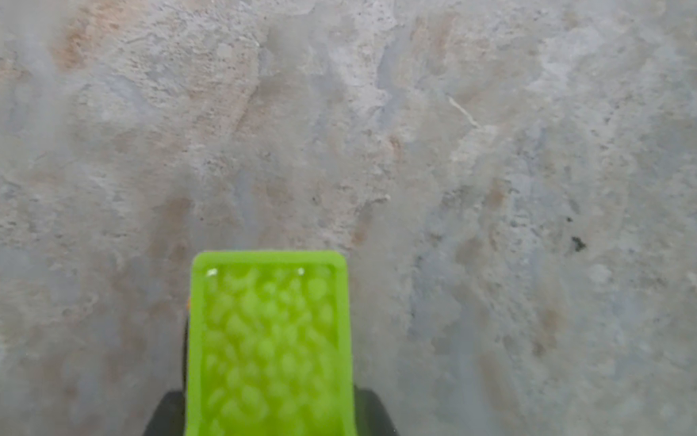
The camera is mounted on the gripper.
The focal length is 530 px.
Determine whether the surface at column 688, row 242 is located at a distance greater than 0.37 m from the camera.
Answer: nope
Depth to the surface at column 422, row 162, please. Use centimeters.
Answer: ~15.7 cm
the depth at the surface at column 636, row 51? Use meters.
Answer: ~0.180 m
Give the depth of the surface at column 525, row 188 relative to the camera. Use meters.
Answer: ~0.161 m
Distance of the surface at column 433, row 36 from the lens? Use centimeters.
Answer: ~16.9 cm
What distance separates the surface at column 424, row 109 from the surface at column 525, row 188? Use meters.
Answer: ~0.035 m
